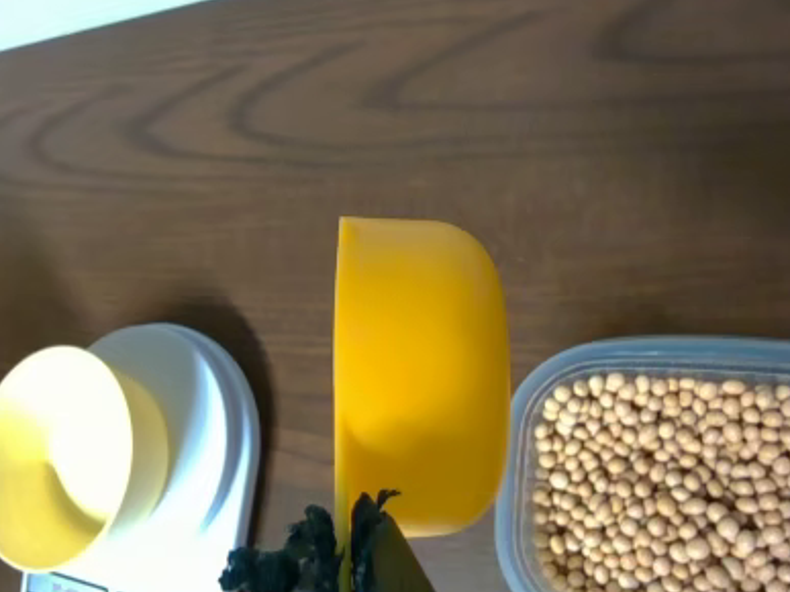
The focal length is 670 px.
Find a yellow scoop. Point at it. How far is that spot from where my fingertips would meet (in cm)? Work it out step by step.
Where the fingertips would meet: pixel (322, 576), depth ≈ 9.5 cm
Yellow scoop: pixel (423, 384), depth ≈ 10.6 cm
Ahead = object depth − fingertip depth = 10.6 − 9.5 = 1.1 cm
Right of the fingertips ≈ 1.6 cm
Down from the fingertips ≈ -2.7 cm
Distance = √(ahead² + right² + down²) = √(1.1² + 1.6² + (-2.7)²) = 3.3 cm
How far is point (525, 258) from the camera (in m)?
0.353
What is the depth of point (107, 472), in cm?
38.5
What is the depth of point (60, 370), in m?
0.375
